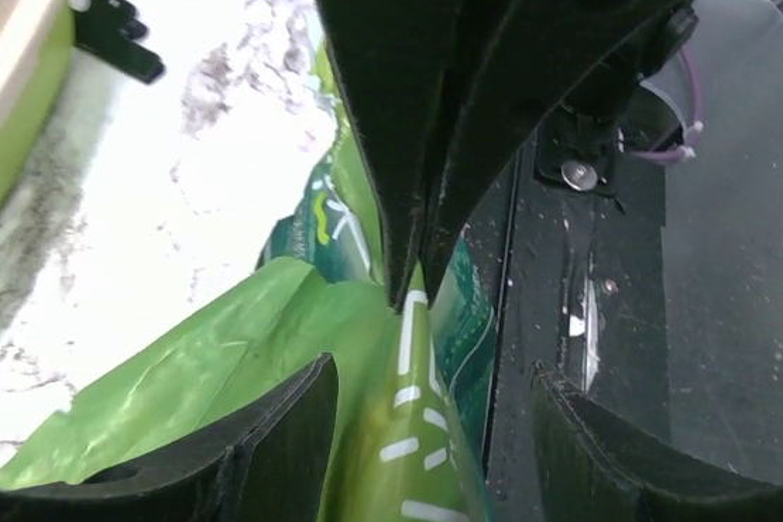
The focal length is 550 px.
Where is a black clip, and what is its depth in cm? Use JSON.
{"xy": [107, 27], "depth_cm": 38.3}
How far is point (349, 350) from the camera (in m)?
0.17
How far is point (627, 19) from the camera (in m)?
0.08
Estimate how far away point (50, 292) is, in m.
0.31
